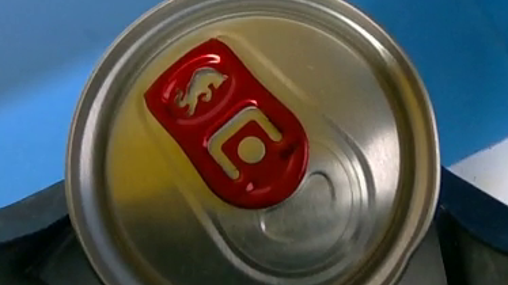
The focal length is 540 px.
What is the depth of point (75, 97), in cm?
21.7
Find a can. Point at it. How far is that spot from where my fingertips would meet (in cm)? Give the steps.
Where the fingertips would meet: at (279, 131), depth ≈ 14.9 cm
Can: at (253, 173), depth ≈ 7.3 cm
Forward = object depth - fingertip depth = 7.3 - 14.9 = -7.6 cm
Right of the fingertips ≈ -0.1 cm
Down from the fingertips ≈ -0.4 cm
Distance = sqrt(forward^2 + right^2 + down^2) = sqrt((-7.6)^2 + (-0.1)^2 + (-0.4)^2) = 7.6 cm
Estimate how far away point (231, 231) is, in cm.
7.4
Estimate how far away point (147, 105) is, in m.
0.074
